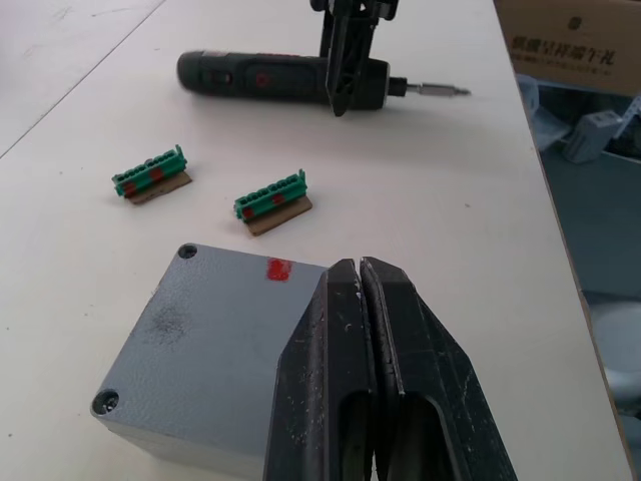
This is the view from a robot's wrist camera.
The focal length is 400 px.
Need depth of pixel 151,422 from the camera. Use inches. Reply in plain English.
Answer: The camera is 4.7in from pixel 151,422.
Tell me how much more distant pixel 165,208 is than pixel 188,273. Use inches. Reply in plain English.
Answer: It's 3.8in deeper.
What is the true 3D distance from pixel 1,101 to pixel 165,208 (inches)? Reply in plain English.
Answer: roughly 8.3in
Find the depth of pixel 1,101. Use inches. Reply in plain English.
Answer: Approximately 13.0in.
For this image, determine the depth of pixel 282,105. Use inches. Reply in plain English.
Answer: Estimated at 12.9in.
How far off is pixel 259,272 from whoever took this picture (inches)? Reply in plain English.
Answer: 6.2in, roughly.
